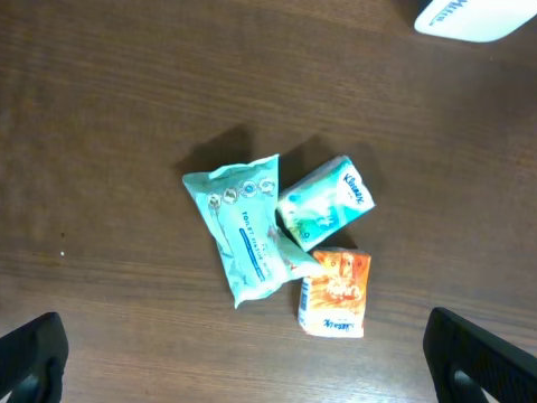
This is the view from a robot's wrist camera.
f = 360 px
**Question:** am i left of the teal wipes pack located at <233, 191>
Yes or no?
**Answer:** No

**Question:** Which way must you shift to be aligned with the orange packet located at <332, 302>: left or right?
**Answer:** Right

**Question:** The teal wipes pack located at <233, 191> — how far ahead of the fingertips along the approach axis?
**Answer:** About 19.7 cm

**Question:** Along the gripper's forward direction, how far do the fingertips have left to the orange packet located at <332, 302>?
**Answer:** About 17.2 cm

